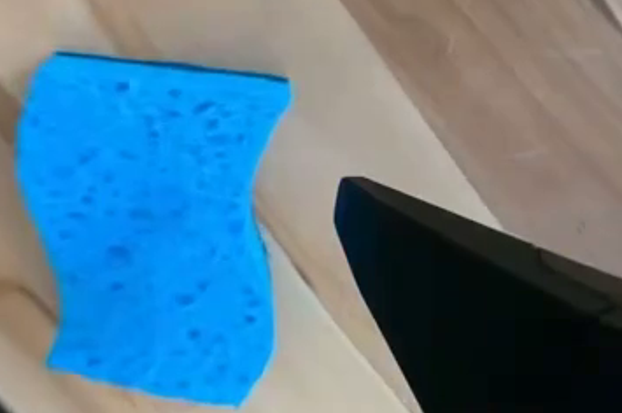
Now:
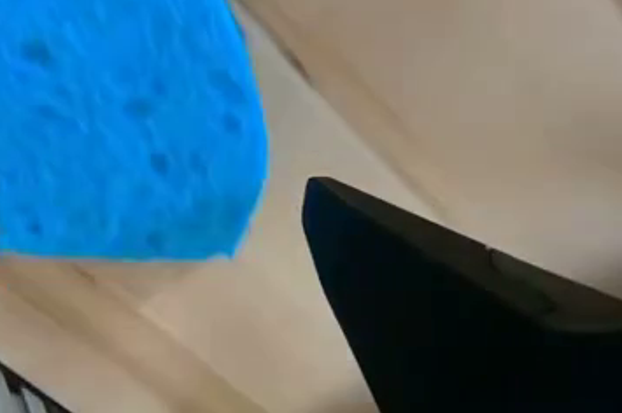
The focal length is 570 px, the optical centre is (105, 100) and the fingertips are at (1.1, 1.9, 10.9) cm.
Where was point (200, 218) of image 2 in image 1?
[218, 376]
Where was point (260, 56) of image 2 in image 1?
[277, 266]
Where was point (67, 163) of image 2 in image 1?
[125, 321]
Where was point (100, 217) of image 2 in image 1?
[145, 362]
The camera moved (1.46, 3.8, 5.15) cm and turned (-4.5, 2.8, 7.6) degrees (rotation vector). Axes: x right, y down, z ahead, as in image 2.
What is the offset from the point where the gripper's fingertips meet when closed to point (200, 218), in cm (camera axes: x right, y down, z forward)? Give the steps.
In image 1: (218, 376)
Lens distortion: small
Without the rotation = (218, 376) rotated by (4.5, -2.8, -7.6) degrees = (217, 306)
Shift in y = 306 - 218 = 88 px
Pixels from centre = 306 - 100 = 206 px
Depth = (focal length * move down - pixels from centre * move ahead) / shift = (570 * 3.8 - 206 * 5.15) / 88 = (2166 - 1060.9) / 88 = 1105.1 / 88 = 12.6 cm
Right of the camera = (x - centre x) * depth / focal length = (200 - 105) * 12.6 / 570 = 2.1 cm
Down from the camera = (y - centre y) * depth / focal length = (218 - 100) * 12.6 / 570 = 2.6 cm
From the fingertips = (right, down, depth) - fingertips = (2.1, 2.6, 12.6) - (1.1, 1.9, 10.9) = (1.0, 0.7, 1.7) cm
If I closed now, would that point be between the fingertips? maybe
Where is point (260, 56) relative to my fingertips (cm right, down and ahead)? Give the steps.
In image 1: (277, 266)
Lens distortion: small
Without the rotation = (277, 266) rotated by (4.5, -2.8, -7.6) degrees = (261, 195)
Shift in y = 195 - 56 = 139 px
Pixels from centre = 195 - 100 = 95 px
Depth = (focal length * move down - pixels from centre * move ahead) / shift = (570 * 3.8 - 95 * 5.15) / 139 = (2166 - 489.25) / 139 = 1676.75 / 139 = 12.1 cm
Right of the camera = (x - centre x) * depth / focal length = (260 - 105) * 12.1 / 570 = 3.3 cm
Down from the camera = (y - centre y) * depth / focal length = (56 - 100) * 12.1 / 570 = -0.9 cm
From the fingertips = (right, down, depth) - fingertips = (3.3, -0.9, 12.1) - (1.1, 1.9, 10.9) = (2.2, -2.8, 1.2) cm
If I closed now, would that point be between the fingertips? no
